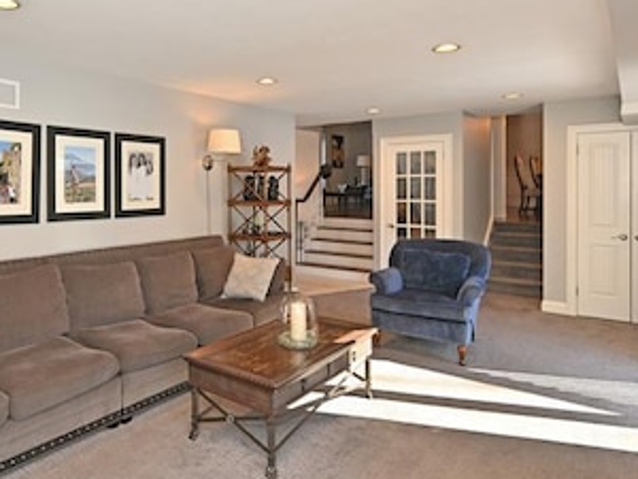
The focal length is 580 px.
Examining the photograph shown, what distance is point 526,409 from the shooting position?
12.7ft

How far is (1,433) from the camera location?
2474 mm

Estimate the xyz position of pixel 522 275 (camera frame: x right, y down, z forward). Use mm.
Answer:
(2587, 540, 8465)

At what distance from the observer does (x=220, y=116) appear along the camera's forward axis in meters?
5.93

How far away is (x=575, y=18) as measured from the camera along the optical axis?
150 inches

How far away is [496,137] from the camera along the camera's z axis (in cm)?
977

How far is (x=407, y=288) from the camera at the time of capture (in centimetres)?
557

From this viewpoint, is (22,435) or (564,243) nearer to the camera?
(22,435)

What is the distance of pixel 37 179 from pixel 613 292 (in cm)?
587

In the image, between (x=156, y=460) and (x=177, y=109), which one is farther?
(x=177, y=109)

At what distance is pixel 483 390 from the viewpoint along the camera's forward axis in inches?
166

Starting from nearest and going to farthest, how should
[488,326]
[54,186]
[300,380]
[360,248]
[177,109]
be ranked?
[300,380], [54,186], [177,109], [488,326], [360,248]

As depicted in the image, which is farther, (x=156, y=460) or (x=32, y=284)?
(x=32, y=284)

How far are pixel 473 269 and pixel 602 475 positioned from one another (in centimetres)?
249

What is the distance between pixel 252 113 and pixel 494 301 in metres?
3.74

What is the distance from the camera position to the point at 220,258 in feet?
16.8

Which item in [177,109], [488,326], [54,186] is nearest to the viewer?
[54,186]

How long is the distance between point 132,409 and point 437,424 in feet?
5.95

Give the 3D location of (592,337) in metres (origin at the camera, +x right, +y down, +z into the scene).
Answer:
(2.43, 0.94, 5.92)

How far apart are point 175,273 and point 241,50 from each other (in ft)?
5.66

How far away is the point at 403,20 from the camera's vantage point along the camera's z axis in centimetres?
363

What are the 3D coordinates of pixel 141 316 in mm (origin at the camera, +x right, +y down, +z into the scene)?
(-1334, 572, 4165)

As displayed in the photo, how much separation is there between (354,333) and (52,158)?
8.04ft
